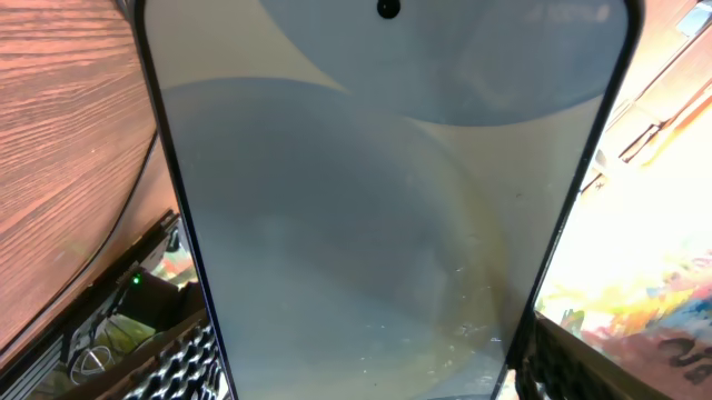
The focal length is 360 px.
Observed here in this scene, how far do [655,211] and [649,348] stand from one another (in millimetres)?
799

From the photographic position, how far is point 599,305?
135.8 cm

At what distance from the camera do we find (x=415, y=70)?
0.056 meters

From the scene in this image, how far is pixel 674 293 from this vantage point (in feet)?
4.289

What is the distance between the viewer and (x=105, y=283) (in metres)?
0.456

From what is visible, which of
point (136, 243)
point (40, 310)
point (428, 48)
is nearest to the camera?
point (428, 48)

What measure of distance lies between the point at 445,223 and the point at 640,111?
3.506 ft

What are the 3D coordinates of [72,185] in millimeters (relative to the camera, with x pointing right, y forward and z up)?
(-245, 308, 14)

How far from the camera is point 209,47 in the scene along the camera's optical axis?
56 millimetres

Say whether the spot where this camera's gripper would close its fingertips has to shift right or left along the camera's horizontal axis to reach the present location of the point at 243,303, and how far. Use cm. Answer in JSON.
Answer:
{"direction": "left", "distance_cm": 2.4}

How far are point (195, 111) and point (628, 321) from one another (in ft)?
5.947

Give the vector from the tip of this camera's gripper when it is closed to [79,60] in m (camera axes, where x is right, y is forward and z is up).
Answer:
(-0.188, 0.148, 0.129)

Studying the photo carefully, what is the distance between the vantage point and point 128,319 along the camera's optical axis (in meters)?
0.475

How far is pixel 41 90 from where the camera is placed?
0.227m

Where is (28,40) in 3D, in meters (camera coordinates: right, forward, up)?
(-0.185, 0.202, 0.090)

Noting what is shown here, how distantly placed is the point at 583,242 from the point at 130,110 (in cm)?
126.4

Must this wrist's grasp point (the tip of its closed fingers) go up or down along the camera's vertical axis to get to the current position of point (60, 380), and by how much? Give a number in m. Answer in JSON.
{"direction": "down", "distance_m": 0.176}

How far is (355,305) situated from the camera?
0.258ft

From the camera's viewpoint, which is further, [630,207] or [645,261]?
[645,261]

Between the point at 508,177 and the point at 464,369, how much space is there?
51 mm

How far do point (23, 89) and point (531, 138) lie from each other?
281 mm

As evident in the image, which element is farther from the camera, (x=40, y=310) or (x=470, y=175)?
(x=40, y=310)

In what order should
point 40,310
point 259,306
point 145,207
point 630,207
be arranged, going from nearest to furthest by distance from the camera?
point 259,306, point 40,310, point 145,207, point 630,207

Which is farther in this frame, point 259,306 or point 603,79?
point 259,306

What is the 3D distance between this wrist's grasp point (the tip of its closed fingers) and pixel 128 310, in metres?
0.492

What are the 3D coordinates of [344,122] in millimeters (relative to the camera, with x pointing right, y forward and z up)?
(-2, 61, 13)

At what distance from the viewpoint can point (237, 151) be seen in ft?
0.209
